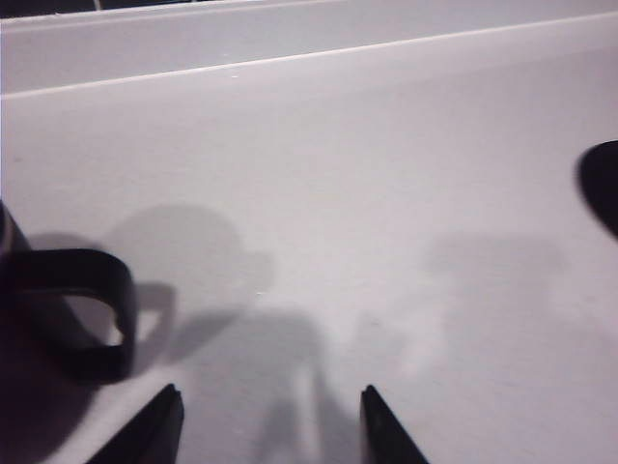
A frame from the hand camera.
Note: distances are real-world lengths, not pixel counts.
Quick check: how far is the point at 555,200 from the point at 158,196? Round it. 29 centimeters
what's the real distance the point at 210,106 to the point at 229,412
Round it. 26 centimeters
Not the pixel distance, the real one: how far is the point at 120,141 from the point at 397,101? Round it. 24 centimeters
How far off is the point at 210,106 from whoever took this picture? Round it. 38 centimeters
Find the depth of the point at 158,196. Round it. 30 centimeters
